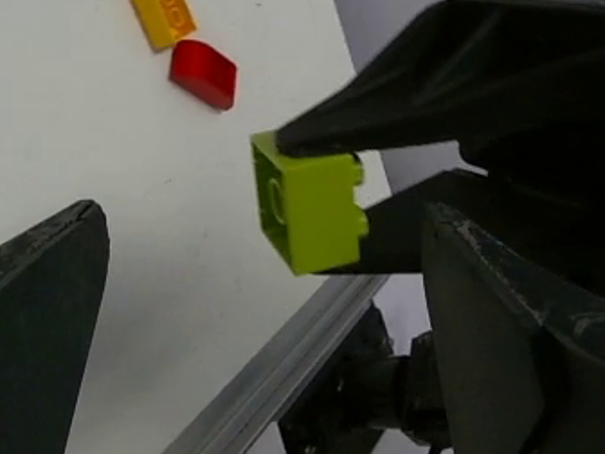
the lime green lego located at (314,224) lateral side: right
